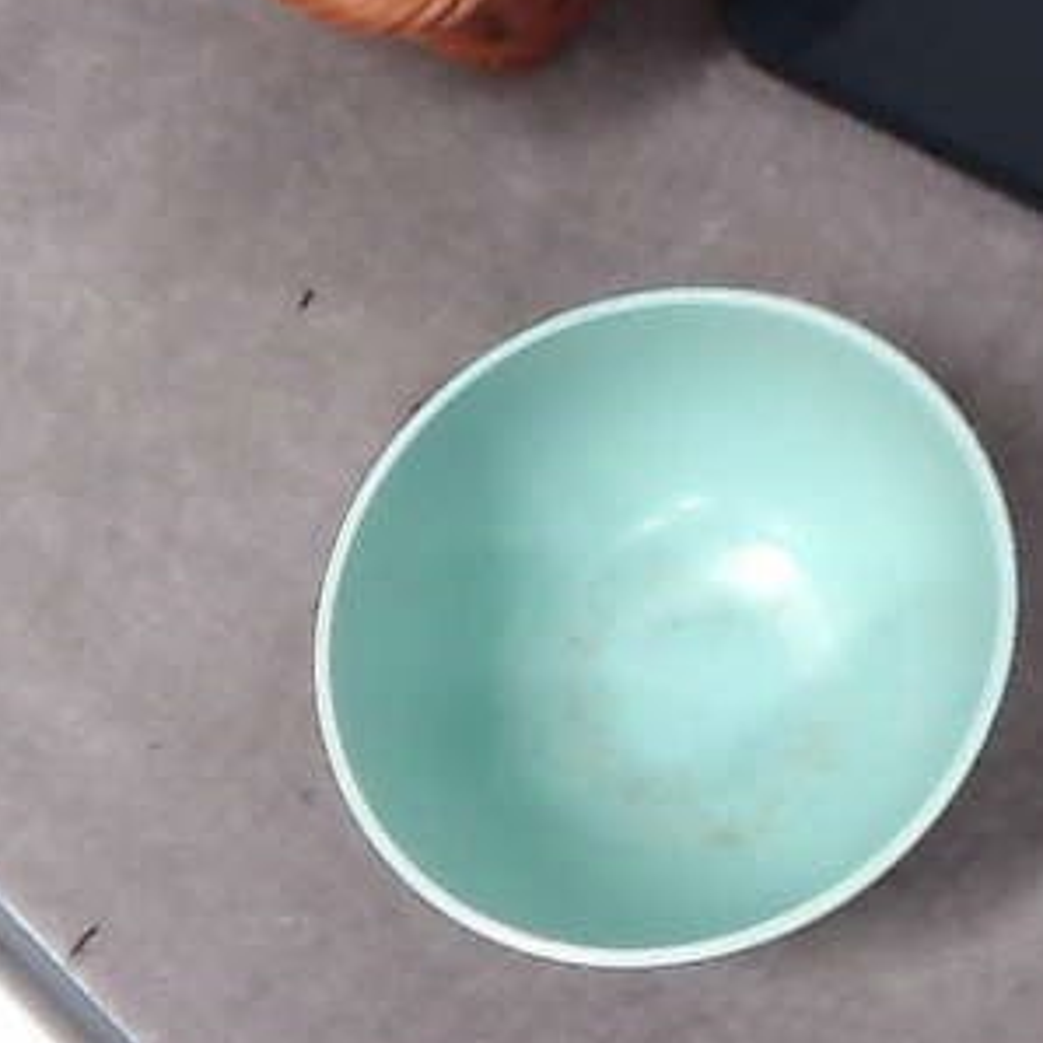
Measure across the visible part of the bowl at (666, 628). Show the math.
True span ≈ 12.2 cm
Edges: (316, 628), (1016, 628)
Apparent span = 1016 − 316 = 700 px
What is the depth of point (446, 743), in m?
0.311
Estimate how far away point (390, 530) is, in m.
0.298
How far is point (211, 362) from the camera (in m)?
0.378
